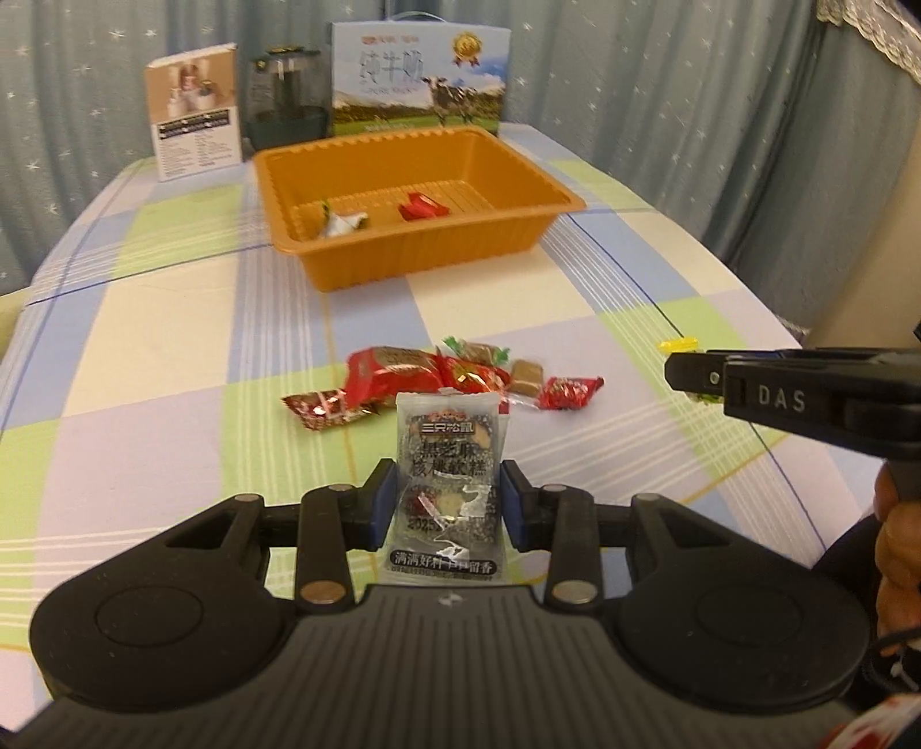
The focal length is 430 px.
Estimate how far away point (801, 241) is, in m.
0.910
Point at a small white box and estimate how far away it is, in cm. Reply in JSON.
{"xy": [193, 110], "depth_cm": 44.1}
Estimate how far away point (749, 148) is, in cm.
98.6
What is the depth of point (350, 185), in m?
0.437
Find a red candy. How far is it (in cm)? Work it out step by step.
Location: (564, 393)
Endpoints: (539, 393), (594, 393)
Size in pixels = 594 − 539 = 55 px
Actual size ≈ 3.6 cm
Depth = focal length × actual size ÷ size in pixels = 430 × 3.6 ÷ 55 = 28.1 cm
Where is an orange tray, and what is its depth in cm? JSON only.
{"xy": [471, 183], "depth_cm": 48.4}
